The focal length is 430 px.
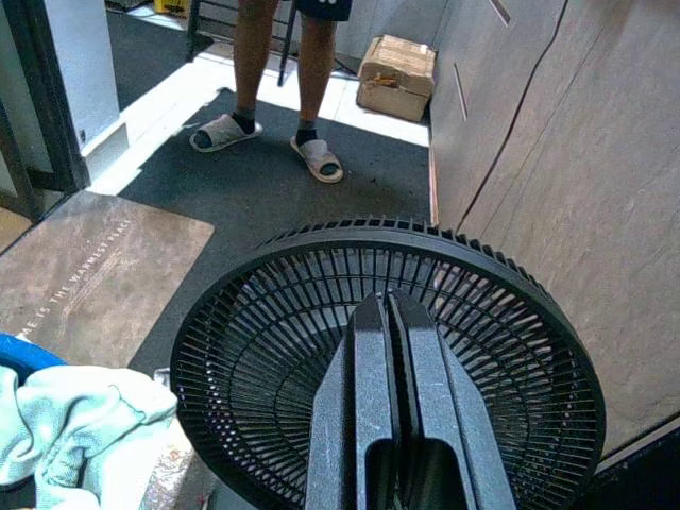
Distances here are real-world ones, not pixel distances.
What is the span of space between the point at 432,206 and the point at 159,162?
0.809m

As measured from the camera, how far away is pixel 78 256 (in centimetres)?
94.4

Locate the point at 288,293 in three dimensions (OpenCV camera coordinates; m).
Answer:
(-0.030, 0.025, 0.250)

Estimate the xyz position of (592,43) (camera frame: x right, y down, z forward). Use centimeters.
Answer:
(35.4, -29.0, 60.1)

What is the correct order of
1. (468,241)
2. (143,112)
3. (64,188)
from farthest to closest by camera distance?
(143,112)
(64,188)
(468,241)

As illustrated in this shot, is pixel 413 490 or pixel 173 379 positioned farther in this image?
pixel 173 379

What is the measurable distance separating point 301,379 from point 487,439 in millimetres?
229

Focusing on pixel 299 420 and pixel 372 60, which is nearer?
pixel 299 420

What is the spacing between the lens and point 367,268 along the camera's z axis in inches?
9.38

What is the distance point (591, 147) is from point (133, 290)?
0.875 m

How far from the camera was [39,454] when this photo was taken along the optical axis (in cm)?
24.4

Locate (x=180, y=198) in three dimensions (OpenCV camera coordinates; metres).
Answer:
(-0.420, -0.138, 1.133)

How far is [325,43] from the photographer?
1.169 metres

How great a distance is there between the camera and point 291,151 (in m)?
1.406

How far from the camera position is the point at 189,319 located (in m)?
0.260

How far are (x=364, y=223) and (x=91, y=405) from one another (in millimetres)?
189

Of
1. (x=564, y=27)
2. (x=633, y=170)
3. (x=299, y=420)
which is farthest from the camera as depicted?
(x=564, y=27)

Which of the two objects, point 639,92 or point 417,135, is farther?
point 417,135

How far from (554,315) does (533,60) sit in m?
0.718

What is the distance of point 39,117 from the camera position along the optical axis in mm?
939

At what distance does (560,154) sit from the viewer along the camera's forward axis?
2.019 feet

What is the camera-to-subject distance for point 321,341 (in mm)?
264

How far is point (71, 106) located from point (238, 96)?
0.474 meters
